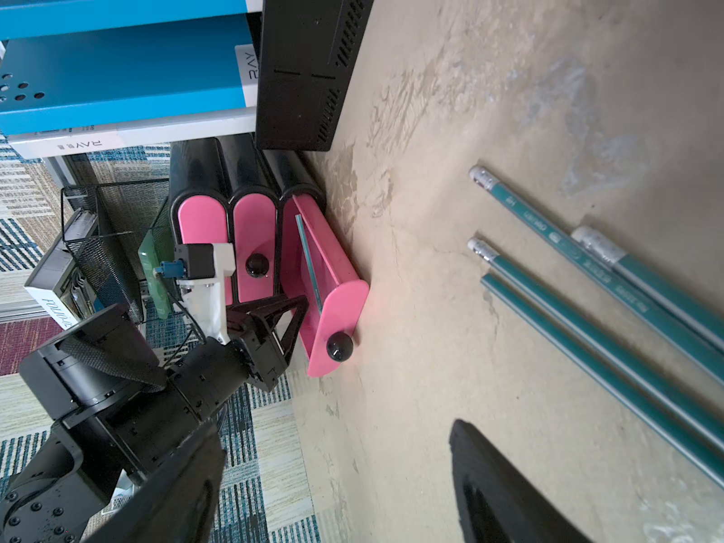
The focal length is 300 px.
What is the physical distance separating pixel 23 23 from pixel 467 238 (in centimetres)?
34.2

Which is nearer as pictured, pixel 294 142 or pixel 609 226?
pixel 609 226

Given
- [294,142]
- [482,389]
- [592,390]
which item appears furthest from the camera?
[294,142]

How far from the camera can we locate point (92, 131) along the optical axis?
0.888 feet

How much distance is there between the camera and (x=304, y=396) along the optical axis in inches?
25.40

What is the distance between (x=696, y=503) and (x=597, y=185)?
0.370 ft

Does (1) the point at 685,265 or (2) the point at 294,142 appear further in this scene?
(2) the point at 294,142

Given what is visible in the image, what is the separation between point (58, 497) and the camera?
20.4 centimetres

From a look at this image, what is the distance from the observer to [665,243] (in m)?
0.118

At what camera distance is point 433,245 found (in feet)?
0.738

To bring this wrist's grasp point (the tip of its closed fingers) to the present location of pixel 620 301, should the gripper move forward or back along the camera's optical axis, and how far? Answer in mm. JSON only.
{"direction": "forward", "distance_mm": 32}

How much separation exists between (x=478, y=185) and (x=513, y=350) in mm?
88

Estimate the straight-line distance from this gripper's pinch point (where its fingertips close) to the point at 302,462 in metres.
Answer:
0.814

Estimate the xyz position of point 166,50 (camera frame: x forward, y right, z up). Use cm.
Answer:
(28.4, -19.4, 20.4)

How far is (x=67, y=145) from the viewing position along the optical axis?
272 millimetres

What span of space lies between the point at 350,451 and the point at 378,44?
44.6cm

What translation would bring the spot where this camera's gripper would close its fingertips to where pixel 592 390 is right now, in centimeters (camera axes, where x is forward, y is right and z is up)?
(5.0, 10.9, 0.1)

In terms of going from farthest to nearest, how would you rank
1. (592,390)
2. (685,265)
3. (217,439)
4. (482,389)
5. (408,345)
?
(408,345), (482,389), (592,390), (685,265), (217,439)

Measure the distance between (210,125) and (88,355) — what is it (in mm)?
226

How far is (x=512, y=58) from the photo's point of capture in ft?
0.518

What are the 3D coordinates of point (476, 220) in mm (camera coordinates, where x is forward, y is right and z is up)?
(189, 67, 29)

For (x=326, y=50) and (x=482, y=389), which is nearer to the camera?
(x=482, y=389)

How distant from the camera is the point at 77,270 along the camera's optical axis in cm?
49.9

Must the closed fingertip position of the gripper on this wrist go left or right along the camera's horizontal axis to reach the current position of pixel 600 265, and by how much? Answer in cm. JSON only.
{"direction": "right", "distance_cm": 10.4}

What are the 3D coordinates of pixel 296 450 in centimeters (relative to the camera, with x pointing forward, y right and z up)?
(78.9, -17.4, -43.7)

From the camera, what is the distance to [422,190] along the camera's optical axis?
229 millimetres

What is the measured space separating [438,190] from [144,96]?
27.4 centimetres
